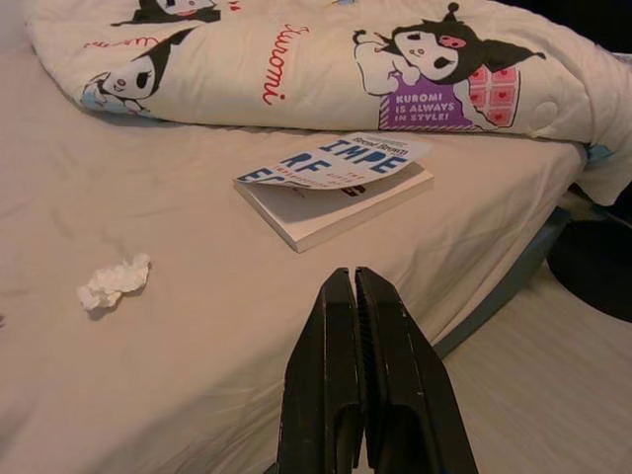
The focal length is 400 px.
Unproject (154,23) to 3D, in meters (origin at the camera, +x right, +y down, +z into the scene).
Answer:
(-0.326, -0.415, 0.795)

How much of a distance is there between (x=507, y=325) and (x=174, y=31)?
2.994ft

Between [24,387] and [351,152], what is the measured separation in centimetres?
40.6

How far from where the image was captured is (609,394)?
78.9 cm

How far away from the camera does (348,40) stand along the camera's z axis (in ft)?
1.915

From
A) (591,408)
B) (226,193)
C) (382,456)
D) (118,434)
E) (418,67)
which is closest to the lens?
(382,456)

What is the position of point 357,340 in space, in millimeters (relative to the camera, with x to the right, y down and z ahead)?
(8, 21, 78)

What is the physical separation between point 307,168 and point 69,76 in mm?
473

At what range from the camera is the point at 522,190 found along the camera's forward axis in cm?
52.0

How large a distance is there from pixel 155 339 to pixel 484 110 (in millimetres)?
500

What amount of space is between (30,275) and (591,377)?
96.5 centimetres

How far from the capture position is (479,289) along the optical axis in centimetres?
54.9

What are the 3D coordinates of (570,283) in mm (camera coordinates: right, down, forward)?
(604, 126, 960)

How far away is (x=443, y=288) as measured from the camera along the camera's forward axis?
0.476 m

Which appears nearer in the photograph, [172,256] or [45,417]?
[45,417]

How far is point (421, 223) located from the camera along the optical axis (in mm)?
442

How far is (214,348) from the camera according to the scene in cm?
32.9

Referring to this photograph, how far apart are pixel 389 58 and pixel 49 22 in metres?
0.688

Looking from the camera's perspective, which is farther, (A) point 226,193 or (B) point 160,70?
(B) point 160,70

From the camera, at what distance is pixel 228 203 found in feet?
1.531

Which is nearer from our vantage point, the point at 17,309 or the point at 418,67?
the point at 17,309

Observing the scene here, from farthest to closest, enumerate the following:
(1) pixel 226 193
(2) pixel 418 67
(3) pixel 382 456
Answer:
(2) pixel 418 67
(1) pixel 226 193
(3) pixel 382 456

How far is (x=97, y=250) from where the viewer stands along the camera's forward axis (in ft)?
1.349
